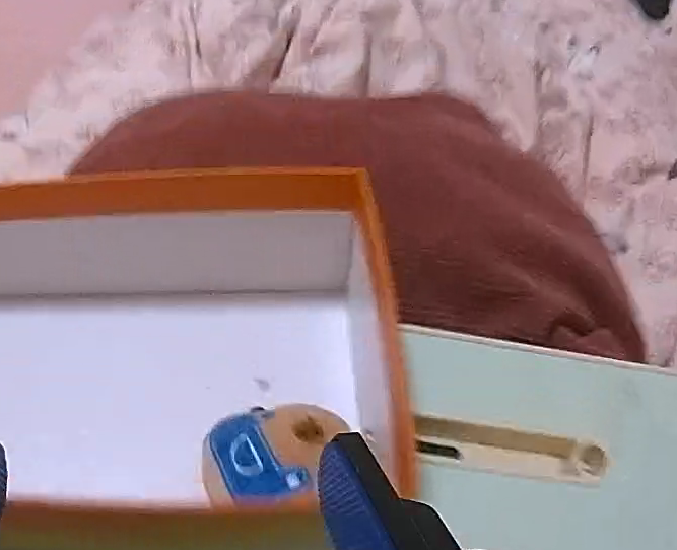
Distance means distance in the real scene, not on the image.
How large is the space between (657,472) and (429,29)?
43.1cm

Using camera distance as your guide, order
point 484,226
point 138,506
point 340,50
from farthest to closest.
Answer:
1. point 340,50
2. point 484,226
3. point 138,506

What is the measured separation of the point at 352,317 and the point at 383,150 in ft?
0.302

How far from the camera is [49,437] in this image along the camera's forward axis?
0.690 feet

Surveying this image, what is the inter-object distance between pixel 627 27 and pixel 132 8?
65.7cm

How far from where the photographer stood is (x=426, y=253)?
0.272 metres

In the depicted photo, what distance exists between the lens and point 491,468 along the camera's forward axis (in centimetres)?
22.4

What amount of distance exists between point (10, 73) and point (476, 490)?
70.0 centimetres

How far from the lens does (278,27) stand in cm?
54.5

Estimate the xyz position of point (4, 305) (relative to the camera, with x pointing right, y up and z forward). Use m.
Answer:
(-0.146, -0.014, 0.248)

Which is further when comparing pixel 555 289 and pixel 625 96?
pixel 625 96

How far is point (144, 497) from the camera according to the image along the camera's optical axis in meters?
0.200

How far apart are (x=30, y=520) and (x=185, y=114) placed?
23.0 cm

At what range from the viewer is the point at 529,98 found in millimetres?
541

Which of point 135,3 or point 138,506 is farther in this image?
point 135,3

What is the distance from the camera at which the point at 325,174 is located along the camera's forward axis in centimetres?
22.8

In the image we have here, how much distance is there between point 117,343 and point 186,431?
0.167ft

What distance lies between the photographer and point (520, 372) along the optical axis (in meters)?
0.252

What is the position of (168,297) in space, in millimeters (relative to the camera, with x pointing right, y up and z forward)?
(-72, -10, 259)

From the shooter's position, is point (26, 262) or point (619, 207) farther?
point (619, 207)

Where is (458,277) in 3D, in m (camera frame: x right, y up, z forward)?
(0.053, -0.001, 0.272)

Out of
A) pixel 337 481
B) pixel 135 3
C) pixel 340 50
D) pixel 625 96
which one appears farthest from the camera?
pixel 135 3

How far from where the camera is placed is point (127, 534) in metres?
0.155
